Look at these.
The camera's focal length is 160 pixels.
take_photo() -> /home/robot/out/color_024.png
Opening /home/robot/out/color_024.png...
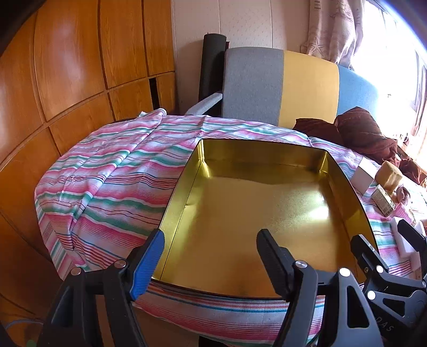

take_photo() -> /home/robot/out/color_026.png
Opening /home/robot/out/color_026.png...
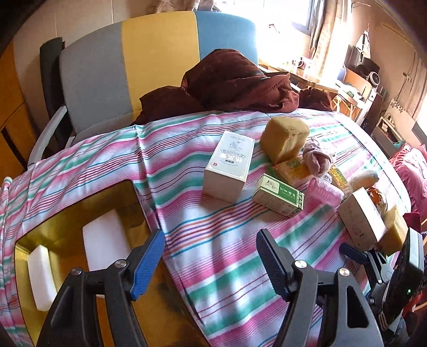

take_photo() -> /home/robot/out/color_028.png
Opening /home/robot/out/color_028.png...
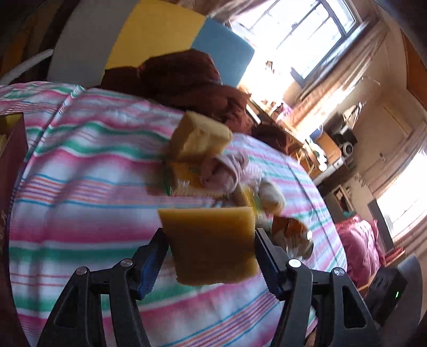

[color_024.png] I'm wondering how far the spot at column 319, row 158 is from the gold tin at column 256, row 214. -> around 0.200 meters
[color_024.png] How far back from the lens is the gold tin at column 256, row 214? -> around 0.240 meters
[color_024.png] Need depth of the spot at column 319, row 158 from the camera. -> around 0.291 meters
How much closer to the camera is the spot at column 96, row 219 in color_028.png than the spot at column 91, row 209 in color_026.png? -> 0.045 meters
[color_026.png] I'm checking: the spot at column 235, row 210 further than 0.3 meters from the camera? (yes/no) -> no
